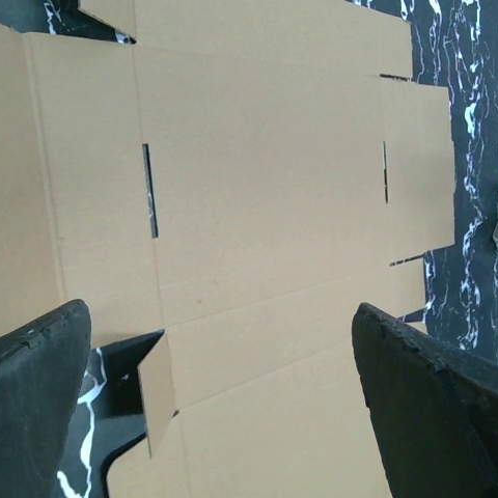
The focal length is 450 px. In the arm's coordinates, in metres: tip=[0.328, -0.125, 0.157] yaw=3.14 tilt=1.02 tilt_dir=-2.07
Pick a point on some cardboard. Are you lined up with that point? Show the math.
Cardboard: at (202, 176)
Spot straight below the gripper: (74, 277)
Error right in the picture ~ 0.089 m
Error up in the picture ~ 0.065 m
Picture right, in the arm's axes = (cos(yaw), sin(yaw)) = (cos(3.14), sin(3.14)) = (-1.000, 0.002)
Picture up, in the arm's axes = (-sin(yaw), cos(yaw)) = (-0.002, -1.000)
Move = error right * picture right + error up * picture up = 0.089 * (-1.000, 0.002) + 0.065 * (-0.002, -1.000) = (-0.089, -0.065) m
Target = tip + move = (0.328, -0.125) + (-0.089, -0.065) = (0.239, -0.190) m
Distance to move = sqrt((-0.089)**2 + (-0.065)**2) = 0.110 m
Lined up (within 0.02 m)? 0.110 >= 0.02, so no
